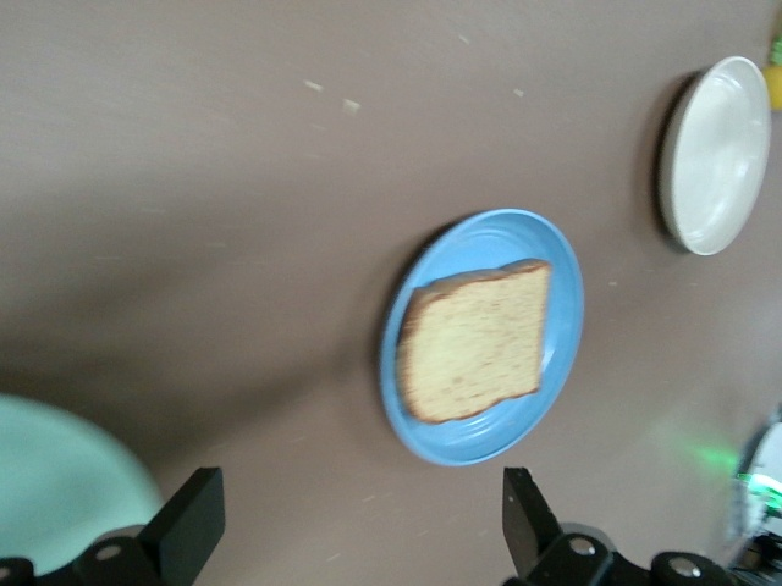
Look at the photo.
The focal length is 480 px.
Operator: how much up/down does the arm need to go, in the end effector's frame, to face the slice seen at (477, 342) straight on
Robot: 1.6 cm up
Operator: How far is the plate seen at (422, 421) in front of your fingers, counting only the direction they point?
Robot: ~16.0 cm
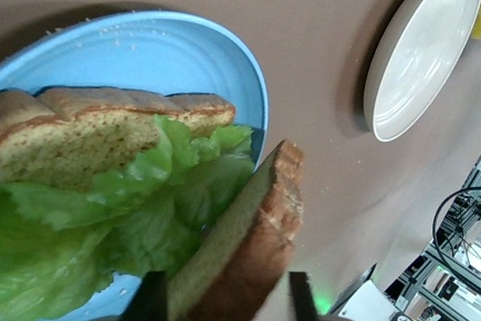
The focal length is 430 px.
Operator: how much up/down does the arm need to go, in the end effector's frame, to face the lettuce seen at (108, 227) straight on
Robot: 1.7 cm up
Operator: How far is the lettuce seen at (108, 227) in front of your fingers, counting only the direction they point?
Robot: ~3.0 cm
